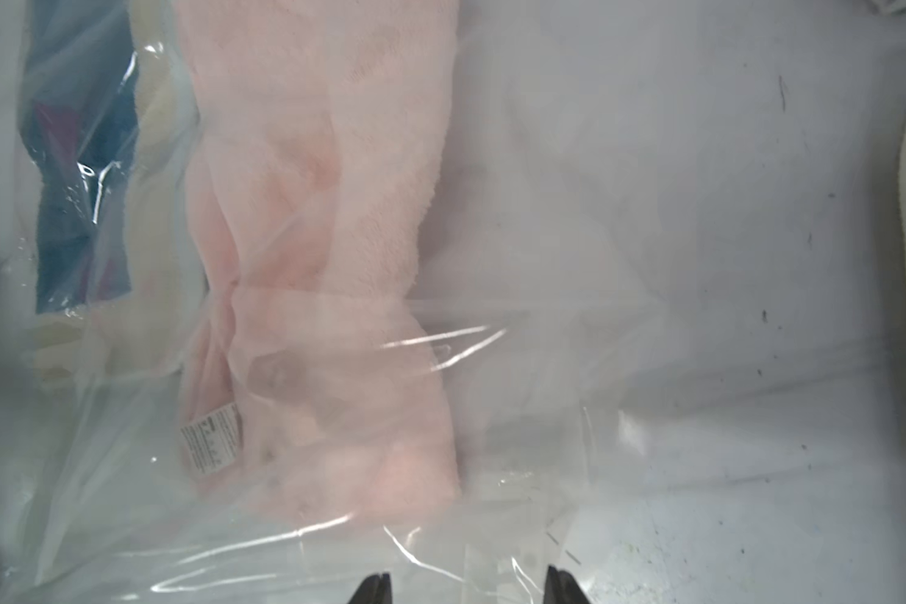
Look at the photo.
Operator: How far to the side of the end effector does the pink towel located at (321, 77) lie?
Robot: left: 66 mm
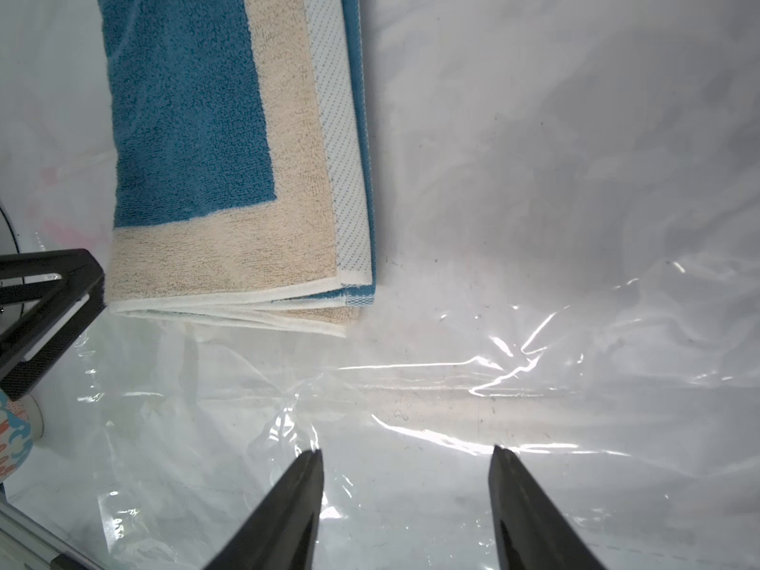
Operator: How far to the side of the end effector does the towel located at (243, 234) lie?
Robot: left: 93 mm
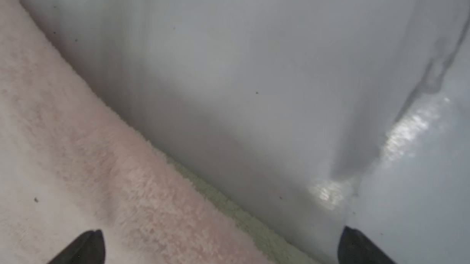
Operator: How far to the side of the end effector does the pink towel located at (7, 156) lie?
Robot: left: 108 mm
